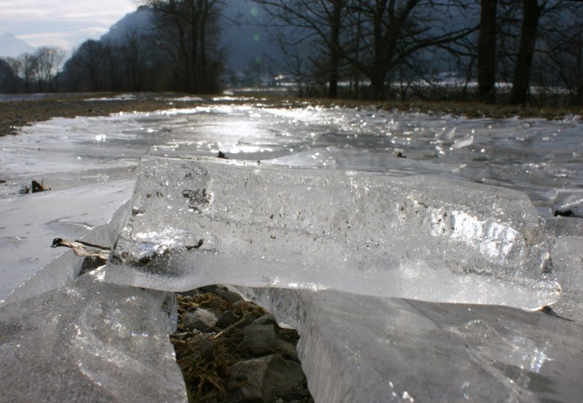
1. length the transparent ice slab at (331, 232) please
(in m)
I'd say 0.400 m.
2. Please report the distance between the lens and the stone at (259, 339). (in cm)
62.7 cm, roughly.
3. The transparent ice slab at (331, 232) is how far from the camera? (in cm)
I'd estimate 63.6 cm.
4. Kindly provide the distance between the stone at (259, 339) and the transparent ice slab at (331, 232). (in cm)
The distance is about 12.1 cm.
